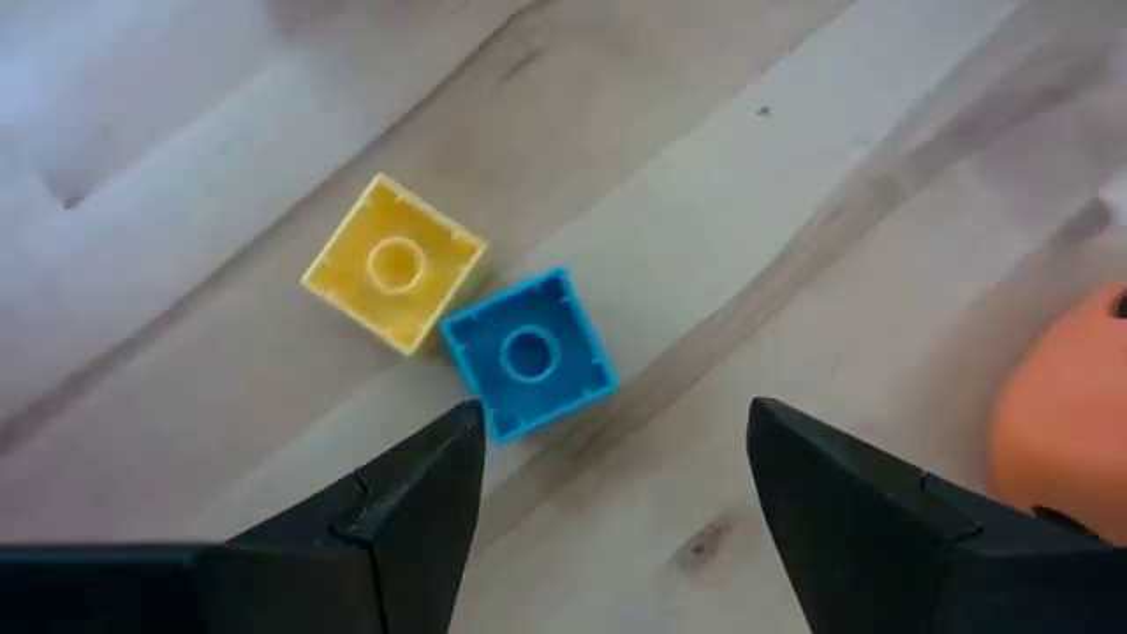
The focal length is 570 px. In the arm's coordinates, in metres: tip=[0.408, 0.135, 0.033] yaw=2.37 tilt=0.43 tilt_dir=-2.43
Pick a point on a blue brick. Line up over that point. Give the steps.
Blue brick: pixel (525, 354)
Going straight down, the gripper lands at: (600, 406)
Gap right in the image ≈ -0.019 m
Gap up in the image ≈ 0.014 m
Image right, in the arm's axes = (cos(yaw), sin(yaw)) = (cos(2.37), sin(2.37)) = (-0.717, 0.697)
Image up, in the arm's axes = (-sin(yaw), cos(yaw)) = (-0.697, -0.717)
Move = gap right × image right + gap up × image up = -0.019 × (-0.717, 0.697) + 0.014 × (-0.697, -0.717) = (0.004, -0.023) m
Goal = tip + move = (0.408, 0.135) + (0.004, -0.023) = (0.412, 0.112) m
Distance to move = √(0.004² + (-0.023)²) = 0.023 m
Already lined up (within 0.02 m)? 0.023 ≥ 0.02, so no
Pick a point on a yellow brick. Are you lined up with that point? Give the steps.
Yellow brick: pixel (391, 263)
Going straight down, the gripper lands at: (600, 406)
Gap right in the image ≈ -0.051 m
Gap up in the image ≈ 0.035 m
Image right, in the arm's axes = (cos(yaw), sin(yaw)) = (cos(2.37), sin(2.37)) = (-0.717, 0.697)
Image up, in the arm's axes = (-sin(yaw), cos(yaw)) = (-0.697, -0.717)
Move = gap right × image right + gap up × image up = -0.051 × (-0.717, 0.697) + 0.035 × (-0.697, -0.717) = (0.012, -0.061) m
Goal = tip + move = (0.408, 0.135) + (0.012, -0.061) = (0.420, 0.074) m
Distance to move = √(0.012² + (-0.061)²) = 0.062 m
Lined up (within 0.02 m)? 0.062 ≥ 0.02, so no
